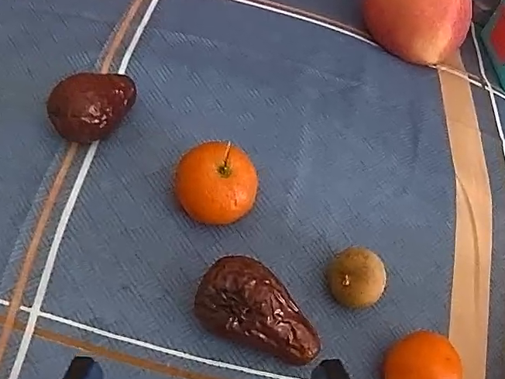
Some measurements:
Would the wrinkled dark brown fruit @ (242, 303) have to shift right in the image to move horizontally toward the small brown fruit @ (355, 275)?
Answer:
Yes.
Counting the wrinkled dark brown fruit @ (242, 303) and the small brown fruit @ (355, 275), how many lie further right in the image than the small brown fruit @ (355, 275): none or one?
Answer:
None.
